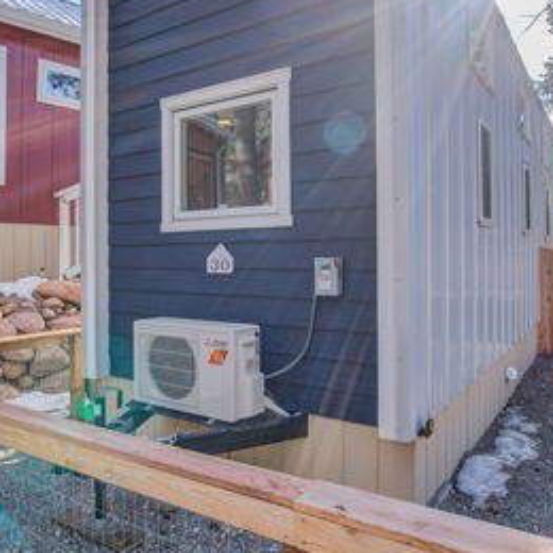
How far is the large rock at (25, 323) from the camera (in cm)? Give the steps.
Endpoints: (6, 319), (44, 320)
True size ≈ 35.2 cm
Apparent size = √((44 - 6)² + (320 - 319)²) = 38 px
Focal length ≈ 540 px
Distance = focal length · true size / apparent size = 540 · 35.2 / 38 = 500.2 cm
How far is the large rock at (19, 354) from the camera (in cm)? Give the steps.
Endpoints: (0, 356), (34, 354)
True size ≈ 30.4 cm
Apparent size = √((34 - 0)² + (356 - 354)²) = 34 px
Distance = focal length · true size / apparent size = 540 · 30.4 / 34 = 482.8 cm
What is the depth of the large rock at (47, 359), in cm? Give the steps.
Endpoints: (31, 362), (69, 362)
True size ≈ 35.9 cm
Apparent size = 69 - 31 = 38 px
Distance = focal length · true size / apparent size = 540 · 35.9 / 38 = 510.2 cm
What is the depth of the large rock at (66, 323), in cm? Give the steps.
Endpoints: (46, 324), (81, 320)
True size ≈ 34.7 cm
Apparent size = √((81 - 46)² + (324 - 320)²) = 35 px
Distance = focal length · true size / apparent size = 540 · 34.7 / 35 = 535.4 cm
